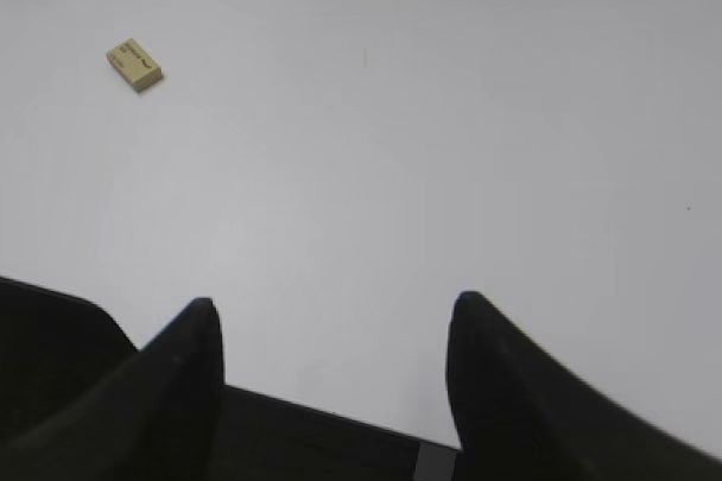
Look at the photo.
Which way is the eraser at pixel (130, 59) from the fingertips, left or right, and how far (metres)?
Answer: Left: 0.130 metres.
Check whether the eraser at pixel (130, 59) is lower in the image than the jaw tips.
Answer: No.
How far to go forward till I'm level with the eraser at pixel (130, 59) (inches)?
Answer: 11.5 inches.
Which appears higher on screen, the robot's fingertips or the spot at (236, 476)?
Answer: The robot's fingertips.
